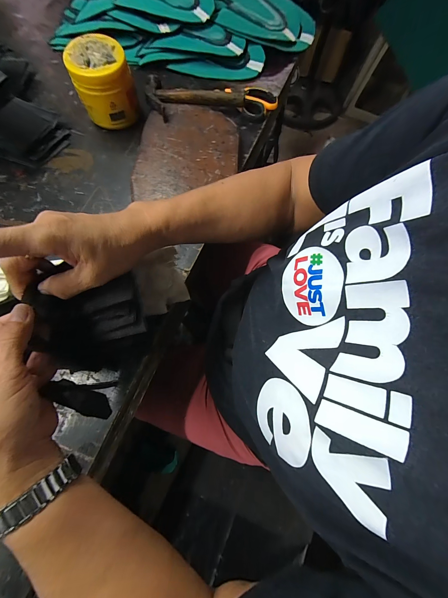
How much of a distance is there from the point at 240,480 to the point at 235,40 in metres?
0.900

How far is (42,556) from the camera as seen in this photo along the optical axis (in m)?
0.162

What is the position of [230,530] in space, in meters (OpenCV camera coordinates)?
(0.012, 0.442, 0.476)

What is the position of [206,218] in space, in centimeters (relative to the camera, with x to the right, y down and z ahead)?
(-1.9, -8.7, 27.0)

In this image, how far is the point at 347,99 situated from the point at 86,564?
1920 millimetres

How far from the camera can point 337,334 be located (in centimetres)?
19.8

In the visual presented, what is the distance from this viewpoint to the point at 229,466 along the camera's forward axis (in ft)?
1.650

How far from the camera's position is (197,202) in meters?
0.271

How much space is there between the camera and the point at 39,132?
0.436 meters

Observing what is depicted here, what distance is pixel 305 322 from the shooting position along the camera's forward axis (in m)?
0.230

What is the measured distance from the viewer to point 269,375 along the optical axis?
21.8 cm

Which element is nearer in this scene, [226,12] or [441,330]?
[441,330]

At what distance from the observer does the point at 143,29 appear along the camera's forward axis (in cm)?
50.7

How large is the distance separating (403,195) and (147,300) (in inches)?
9.98

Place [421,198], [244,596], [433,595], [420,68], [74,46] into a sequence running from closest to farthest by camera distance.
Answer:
[433,595] → [421,198] → [244,596] → [74,46] → [420,68]

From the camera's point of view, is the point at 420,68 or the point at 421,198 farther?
the point at 420,68

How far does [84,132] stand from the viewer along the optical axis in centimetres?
47.3

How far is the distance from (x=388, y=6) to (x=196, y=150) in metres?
1.330

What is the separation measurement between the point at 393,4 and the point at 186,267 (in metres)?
1.519

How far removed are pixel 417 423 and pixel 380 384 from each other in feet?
0.081

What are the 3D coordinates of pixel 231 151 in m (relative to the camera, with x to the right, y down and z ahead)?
(0.012, -0.258, 0.437)

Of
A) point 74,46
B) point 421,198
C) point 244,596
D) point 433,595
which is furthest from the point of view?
point 74,46
